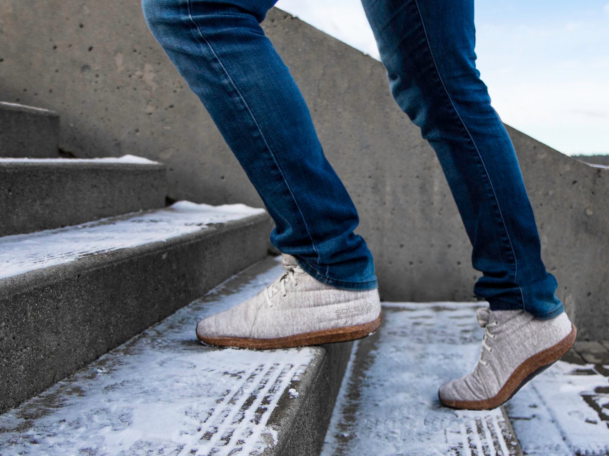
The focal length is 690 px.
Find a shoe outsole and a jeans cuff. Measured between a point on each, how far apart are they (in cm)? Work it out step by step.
Shoe outsole: pixel (297, 339), depth ≈ 108.4 cm
Jeans cuff: pixel (338, 281), depth ≈ 104.4 cm
Difference in the image plane ≈ 11.3 cm
Depth difference = 108.4 - 104.4 = 4.0 cm
Distance = √(difference in the image plane² + depth difference²) = √(11.3² + 4.0²) = 12.0 cm
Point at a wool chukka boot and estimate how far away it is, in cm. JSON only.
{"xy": [293, 315], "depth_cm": 106.8}
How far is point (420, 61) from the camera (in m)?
1.00
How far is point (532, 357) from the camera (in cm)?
112.8
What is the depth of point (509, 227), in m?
1.06
